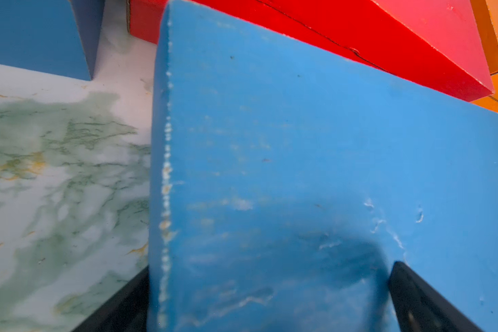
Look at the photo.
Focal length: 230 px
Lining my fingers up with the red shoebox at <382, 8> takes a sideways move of 0.071 m right.
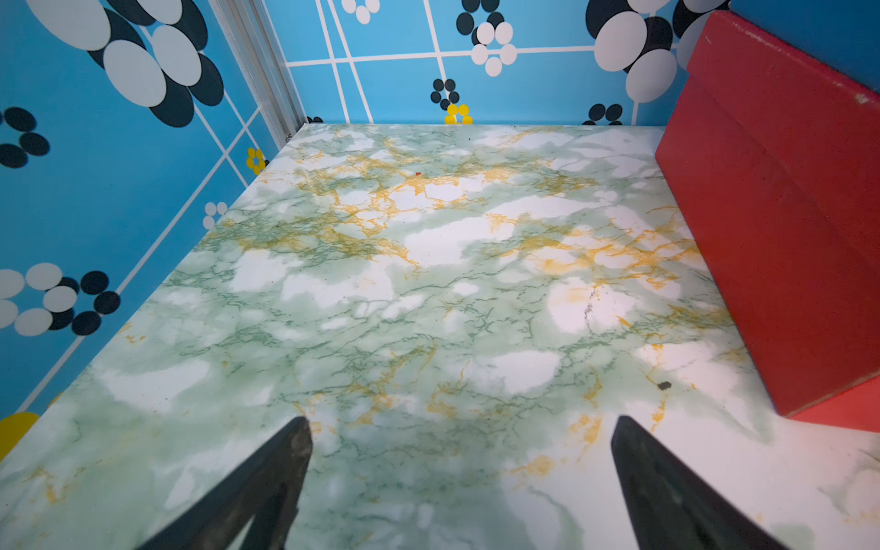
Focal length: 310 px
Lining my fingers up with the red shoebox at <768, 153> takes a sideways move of 0.182 m right.
